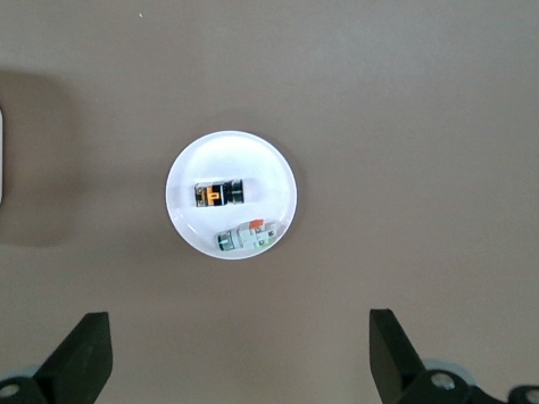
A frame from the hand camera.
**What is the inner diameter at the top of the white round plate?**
About 17 centimetres

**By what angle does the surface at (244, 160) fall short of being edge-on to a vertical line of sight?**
About 88 deg

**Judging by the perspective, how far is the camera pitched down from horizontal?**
About 77 deg

